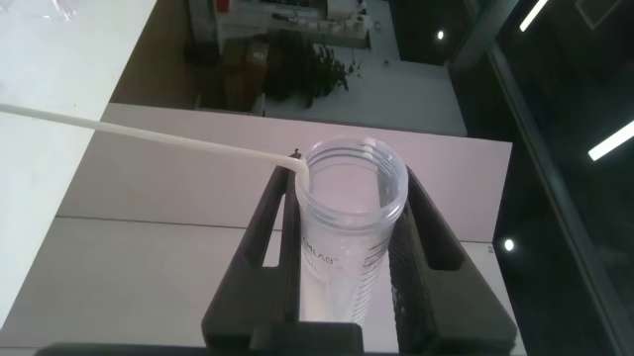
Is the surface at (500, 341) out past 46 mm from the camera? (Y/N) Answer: Y.
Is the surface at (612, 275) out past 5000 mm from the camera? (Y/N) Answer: N.
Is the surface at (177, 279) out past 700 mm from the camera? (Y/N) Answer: Y.
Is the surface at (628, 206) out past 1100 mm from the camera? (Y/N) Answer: Y.
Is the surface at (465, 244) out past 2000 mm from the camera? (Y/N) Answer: N.
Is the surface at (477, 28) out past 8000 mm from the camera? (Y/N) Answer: N.
